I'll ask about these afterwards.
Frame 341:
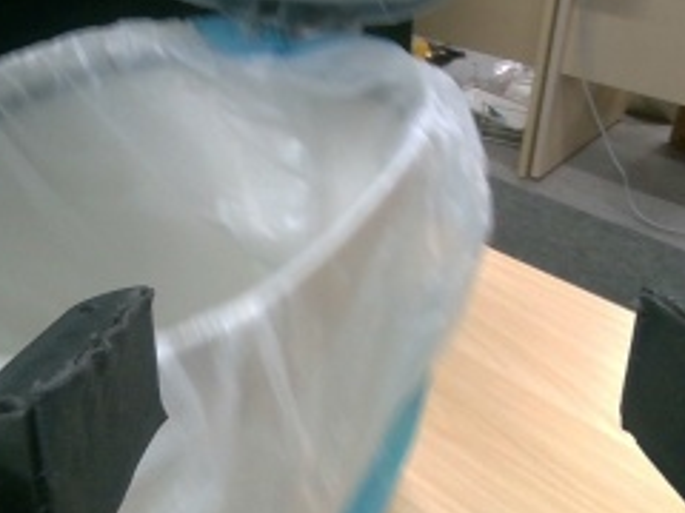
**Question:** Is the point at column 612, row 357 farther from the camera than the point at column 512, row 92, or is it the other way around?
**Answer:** point at column 512, row 92

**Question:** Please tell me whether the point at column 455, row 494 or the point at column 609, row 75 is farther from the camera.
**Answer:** point at column 609, row 75

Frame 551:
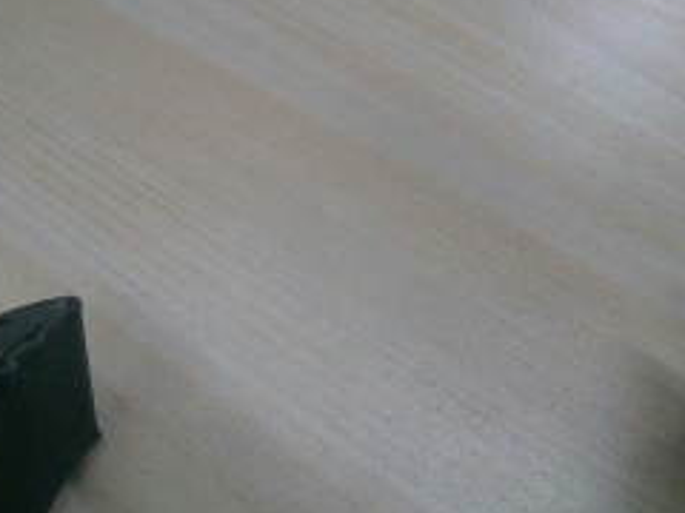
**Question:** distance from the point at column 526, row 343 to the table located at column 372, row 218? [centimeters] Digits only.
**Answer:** 3.6

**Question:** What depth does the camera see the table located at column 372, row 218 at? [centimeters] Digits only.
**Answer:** 11.9

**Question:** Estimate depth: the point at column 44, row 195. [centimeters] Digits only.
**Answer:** 12.0

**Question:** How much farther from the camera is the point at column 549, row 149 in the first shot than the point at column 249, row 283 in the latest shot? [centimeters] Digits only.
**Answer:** 165.4

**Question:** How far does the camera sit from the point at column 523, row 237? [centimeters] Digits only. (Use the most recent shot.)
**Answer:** 11.7

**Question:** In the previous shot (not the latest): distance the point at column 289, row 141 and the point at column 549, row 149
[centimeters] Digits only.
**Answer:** 162.2

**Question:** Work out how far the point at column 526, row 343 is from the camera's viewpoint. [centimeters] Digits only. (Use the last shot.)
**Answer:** 10.8

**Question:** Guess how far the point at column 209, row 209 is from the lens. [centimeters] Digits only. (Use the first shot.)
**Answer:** 32.1

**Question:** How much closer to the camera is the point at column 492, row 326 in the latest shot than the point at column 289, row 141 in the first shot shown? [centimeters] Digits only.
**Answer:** 17.4

